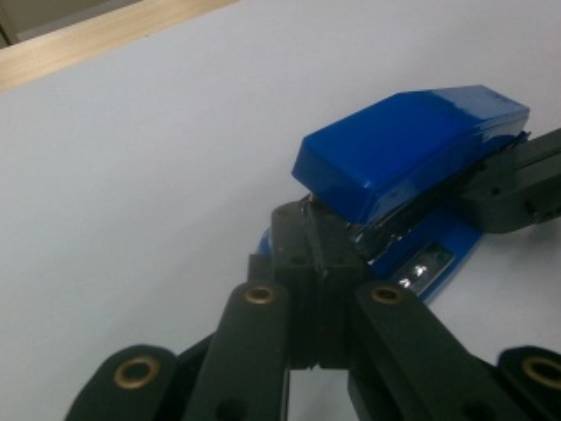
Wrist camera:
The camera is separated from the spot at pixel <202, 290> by 13.7 centimetres.
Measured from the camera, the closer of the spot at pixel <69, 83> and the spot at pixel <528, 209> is the spot at pixel <528, 209>.
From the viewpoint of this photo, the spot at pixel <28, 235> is 15.0 centimetres away.
